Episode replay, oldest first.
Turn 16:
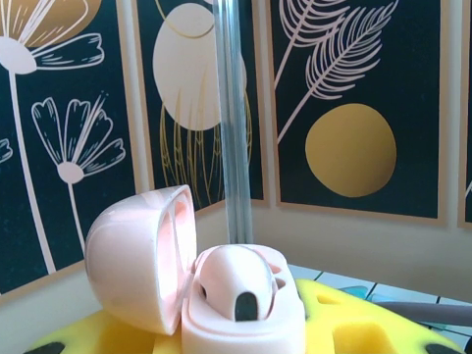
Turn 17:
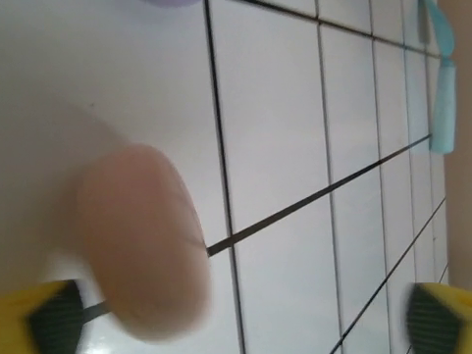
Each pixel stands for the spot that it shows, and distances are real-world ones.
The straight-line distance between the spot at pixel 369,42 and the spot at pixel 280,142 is 0.16 meters.
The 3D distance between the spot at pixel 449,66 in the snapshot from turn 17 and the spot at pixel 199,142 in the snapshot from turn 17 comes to 0.41 meters.
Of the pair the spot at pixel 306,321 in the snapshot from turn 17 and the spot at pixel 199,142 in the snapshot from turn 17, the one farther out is the spot at pixel 306,321 in the snapshot from turn 17.
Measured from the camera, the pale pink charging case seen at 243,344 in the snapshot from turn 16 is 0.06 meters away.
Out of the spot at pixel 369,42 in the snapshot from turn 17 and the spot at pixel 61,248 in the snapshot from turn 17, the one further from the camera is the spot at pixel 369,42 in the snapshot from turn 17.
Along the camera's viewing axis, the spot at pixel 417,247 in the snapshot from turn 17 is 0.42 meters out.
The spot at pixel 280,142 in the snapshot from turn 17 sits 0.19 meters from the camera.
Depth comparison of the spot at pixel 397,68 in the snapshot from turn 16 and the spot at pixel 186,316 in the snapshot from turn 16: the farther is the spot at pixel 397,68 in the snapshot from turn 16.
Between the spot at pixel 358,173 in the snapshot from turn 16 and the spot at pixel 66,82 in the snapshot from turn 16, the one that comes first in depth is the spot at pixel 66,82 in the snapshot from turn 16.
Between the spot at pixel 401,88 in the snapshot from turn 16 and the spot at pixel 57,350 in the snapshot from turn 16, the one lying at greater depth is the spot at pixel 401,88 in the snapshot from turn 16.
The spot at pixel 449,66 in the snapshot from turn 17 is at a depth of 0.44 meters.
